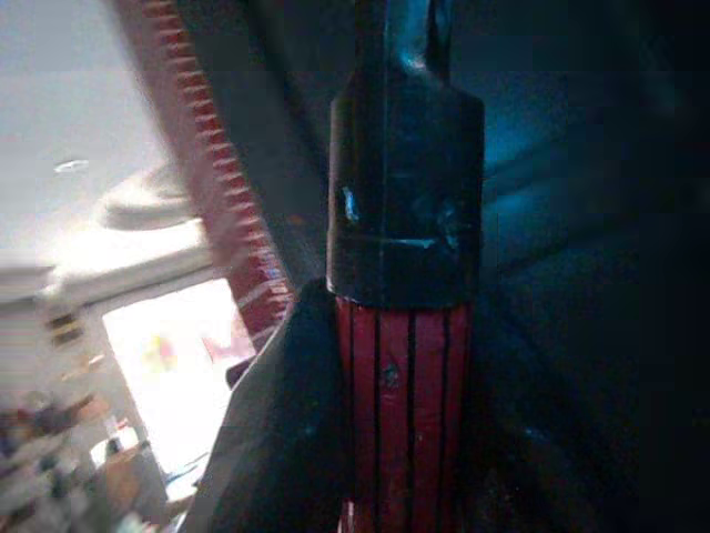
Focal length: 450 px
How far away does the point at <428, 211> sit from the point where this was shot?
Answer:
About 60 mm.
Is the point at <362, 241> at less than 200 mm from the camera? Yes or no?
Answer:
Yes.
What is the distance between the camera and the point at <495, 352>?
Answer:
About 63 mm.
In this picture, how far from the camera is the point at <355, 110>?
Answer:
About 61 mm.
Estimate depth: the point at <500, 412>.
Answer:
About 58 mm.
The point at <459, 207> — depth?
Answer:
About 61 mm.
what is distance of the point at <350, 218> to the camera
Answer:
About 63 mm.
